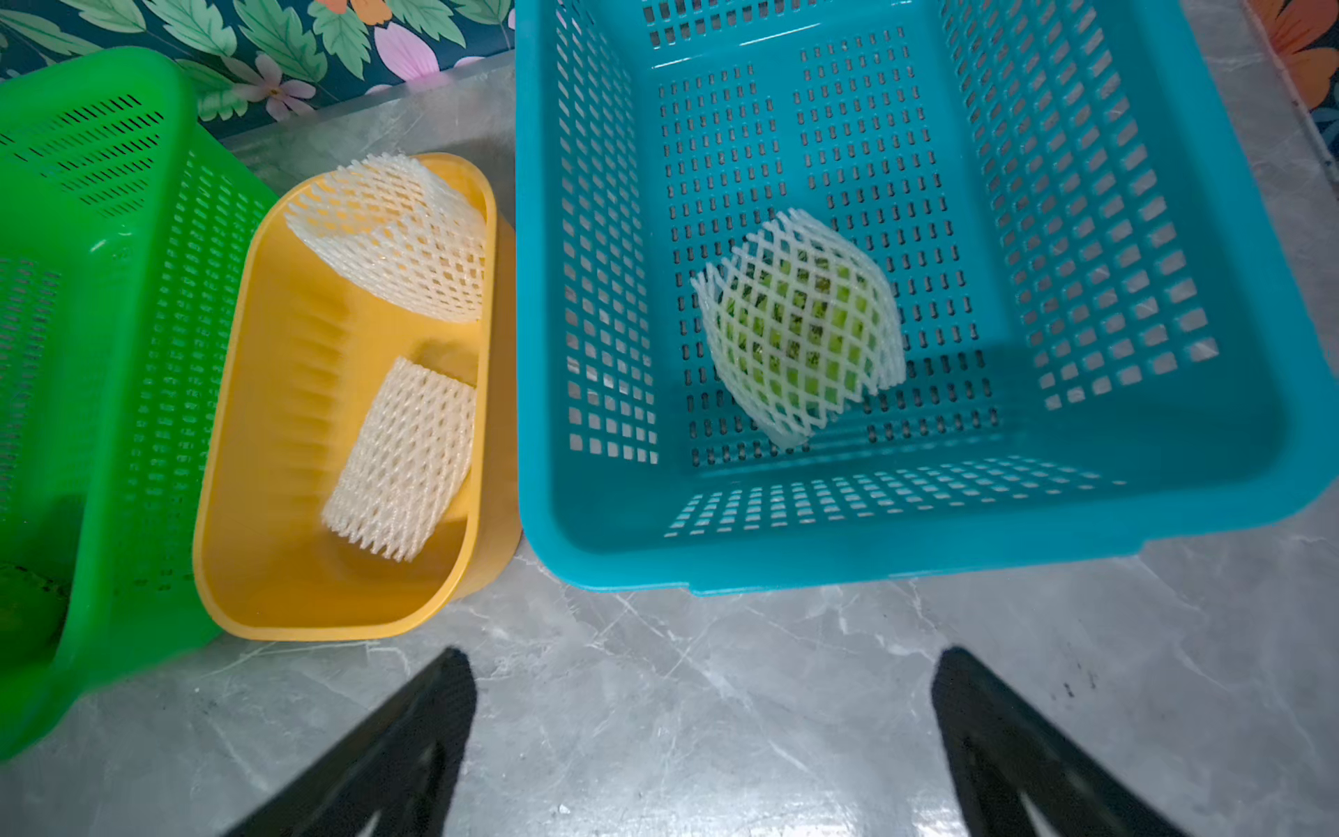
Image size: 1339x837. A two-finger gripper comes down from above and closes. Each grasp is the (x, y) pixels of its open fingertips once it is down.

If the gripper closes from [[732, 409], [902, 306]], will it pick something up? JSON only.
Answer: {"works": true}

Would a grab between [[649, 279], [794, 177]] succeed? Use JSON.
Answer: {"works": false, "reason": "misses"}

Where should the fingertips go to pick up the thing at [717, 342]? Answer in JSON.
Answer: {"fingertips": [[734, 409], [897, 296]]}

